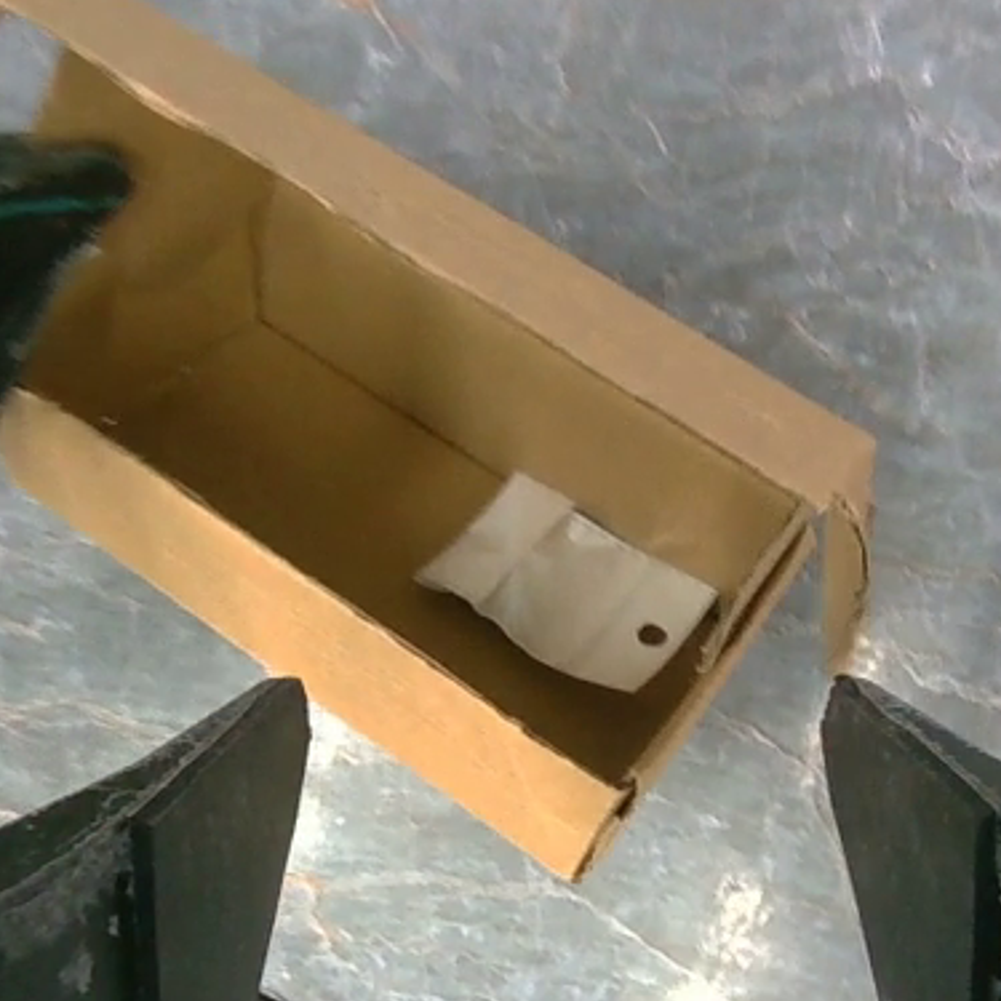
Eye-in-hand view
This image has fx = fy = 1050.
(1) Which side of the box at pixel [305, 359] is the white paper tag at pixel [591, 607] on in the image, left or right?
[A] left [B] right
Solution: [B] right
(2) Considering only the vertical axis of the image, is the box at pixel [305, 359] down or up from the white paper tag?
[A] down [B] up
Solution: [B] up
